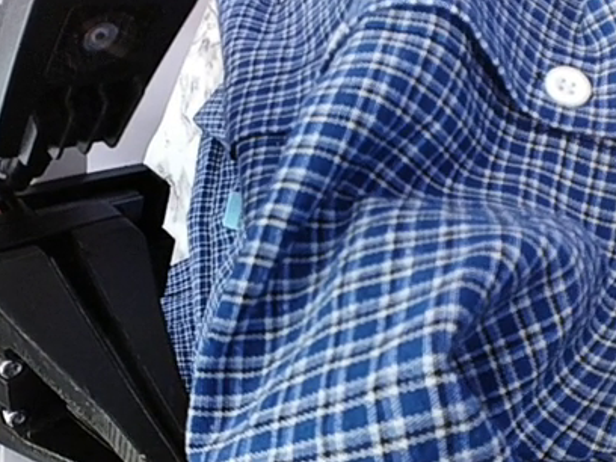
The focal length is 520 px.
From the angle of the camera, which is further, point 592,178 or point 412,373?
point 592,178

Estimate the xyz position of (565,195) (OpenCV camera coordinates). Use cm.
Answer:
(6.6, -1.0, 12.3)

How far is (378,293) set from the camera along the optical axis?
8.7 cm

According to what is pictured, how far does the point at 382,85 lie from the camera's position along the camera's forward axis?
0.105 m

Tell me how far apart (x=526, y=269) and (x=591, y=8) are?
89mm

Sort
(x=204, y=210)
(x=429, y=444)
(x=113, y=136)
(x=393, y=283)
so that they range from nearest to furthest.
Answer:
(x=429, y=444) < (x=393, y=283) < (x=113, y=136) < (x=204, y=210)

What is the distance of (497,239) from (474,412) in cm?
3.3

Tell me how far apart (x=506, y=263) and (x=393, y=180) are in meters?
0.035

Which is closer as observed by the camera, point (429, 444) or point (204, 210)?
point (429, 444)

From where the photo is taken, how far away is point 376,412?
0.232ft

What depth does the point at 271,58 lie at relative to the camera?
0.580 ft

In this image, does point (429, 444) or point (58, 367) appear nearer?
point (429, 444)

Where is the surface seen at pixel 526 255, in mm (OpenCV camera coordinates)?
(40, 4, 90)

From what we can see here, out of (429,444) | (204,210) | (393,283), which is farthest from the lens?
(204,210)

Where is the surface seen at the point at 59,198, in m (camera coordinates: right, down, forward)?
(-0.072, -0.010, 0.141)

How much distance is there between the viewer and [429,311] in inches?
3.13

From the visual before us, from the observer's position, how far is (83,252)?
4.82 inches

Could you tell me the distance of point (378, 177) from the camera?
0.110 metres

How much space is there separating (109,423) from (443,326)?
73 millimetres

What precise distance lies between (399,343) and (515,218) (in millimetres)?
41

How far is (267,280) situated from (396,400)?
0.115ft

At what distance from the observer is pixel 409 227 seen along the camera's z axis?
0.312ft

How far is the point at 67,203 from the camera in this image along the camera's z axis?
14.1 centimetres
